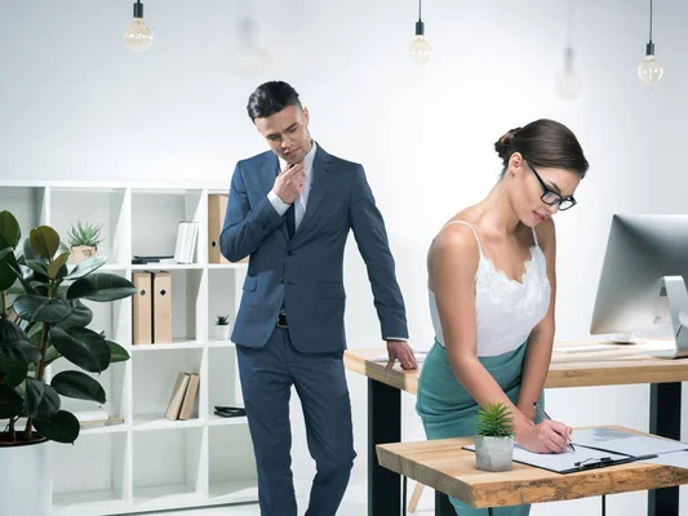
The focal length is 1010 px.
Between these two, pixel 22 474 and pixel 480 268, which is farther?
pixel 22 474

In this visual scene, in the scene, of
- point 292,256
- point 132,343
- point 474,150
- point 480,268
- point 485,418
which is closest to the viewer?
point 485,418

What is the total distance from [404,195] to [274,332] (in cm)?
259

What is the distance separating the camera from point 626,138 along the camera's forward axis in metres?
6.67

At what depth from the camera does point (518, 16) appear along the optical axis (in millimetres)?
6362

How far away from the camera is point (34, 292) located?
12.9 ft

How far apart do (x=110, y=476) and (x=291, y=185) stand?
260 cm

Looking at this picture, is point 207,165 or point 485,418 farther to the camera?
point 207,165

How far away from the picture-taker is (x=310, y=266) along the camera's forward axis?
12.0ft

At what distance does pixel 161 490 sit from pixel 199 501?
303mm

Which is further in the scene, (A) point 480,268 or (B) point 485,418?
(A) point 480,268

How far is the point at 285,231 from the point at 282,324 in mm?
335

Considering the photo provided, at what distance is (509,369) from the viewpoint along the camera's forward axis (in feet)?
8.90

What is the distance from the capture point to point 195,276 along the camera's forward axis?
532 cm

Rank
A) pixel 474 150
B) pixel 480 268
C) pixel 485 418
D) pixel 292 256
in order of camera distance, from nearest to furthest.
pixel 485 418, pixel 480 268, pixel 292 256, pixel 474 150

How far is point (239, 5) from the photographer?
5608 mm

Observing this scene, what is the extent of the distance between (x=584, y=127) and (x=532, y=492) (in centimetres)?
486

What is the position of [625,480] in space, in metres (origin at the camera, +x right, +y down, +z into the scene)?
(0.59, 0.47, 2.13)

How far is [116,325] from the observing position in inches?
202

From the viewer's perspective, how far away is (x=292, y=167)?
350 centimetres

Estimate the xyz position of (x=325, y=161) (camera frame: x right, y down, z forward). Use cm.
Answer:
(-7, -36, 375)

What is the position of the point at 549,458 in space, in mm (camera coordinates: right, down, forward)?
(455, 445, 2235)

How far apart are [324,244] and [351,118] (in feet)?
7.63
